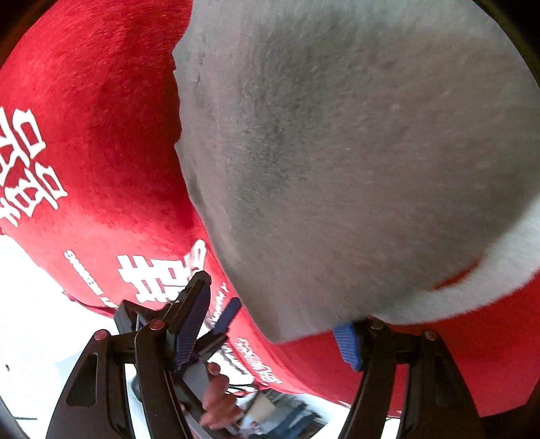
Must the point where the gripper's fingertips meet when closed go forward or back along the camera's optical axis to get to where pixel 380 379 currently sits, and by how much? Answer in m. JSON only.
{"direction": "back", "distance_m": 0.081}

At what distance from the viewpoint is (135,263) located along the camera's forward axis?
48.0cm

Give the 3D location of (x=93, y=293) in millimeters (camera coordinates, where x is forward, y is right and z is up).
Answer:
(517, -616, -228)

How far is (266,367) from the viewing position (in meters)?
0.459

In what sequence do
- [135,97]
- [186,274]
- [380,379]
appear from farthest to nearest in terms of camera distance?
[186,274] > [135,97] > [380,379]

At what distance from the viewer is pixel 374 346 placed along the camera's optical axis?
64 millimetres

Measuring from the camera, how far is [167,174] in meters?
0.304

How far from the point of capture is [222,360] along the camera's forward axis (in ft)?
2.336

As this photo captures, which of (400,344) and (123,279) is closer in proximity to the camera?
(400,344)

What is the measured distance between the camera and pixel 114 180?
25.4 cm

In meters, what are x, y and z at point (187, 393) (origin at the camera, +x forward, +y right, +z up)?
(0.143, -0.077, -0.159)

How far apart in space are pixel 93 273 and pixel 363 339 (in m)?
0.685

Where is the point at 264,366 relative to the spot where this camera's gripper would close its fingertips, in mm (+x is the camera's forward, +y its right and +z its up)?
(332, -7, -325)

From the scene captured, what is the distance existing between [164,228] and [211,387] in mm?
324

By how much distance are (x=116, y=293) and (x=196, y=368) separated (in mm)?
605

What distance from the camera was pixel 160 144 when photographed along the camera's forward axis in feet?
0.838

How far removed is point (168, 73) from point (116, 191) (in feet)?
0.655

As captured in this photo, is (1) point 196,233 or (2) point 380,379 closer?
(2) point 380,379

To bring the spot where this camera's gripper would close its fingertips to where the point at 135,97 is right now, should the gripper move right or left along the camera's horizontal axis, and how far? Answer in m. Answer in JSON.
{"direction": "left", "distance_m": 0.170}

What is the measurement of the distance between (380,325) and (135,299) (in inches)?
31.75

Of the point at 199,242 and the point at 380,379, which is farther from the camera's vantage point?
the point at 199,242

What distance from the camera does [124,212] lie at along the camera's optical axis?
12.25 inches

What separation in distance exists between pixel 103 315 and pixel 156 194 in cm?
69.9

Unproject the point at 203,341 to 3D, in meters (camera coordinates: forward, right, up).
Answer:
(0.220, -0.078, -0.137)

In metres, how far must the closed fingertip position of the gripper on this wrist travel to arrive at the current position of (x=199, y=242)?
0.427

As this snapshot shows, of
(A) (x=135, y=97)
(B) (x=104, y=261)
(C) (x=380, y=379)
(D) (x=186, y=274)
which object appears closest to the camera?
(C) (x=380, y=379)

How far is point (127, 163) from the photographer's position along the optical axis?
24.7 cm
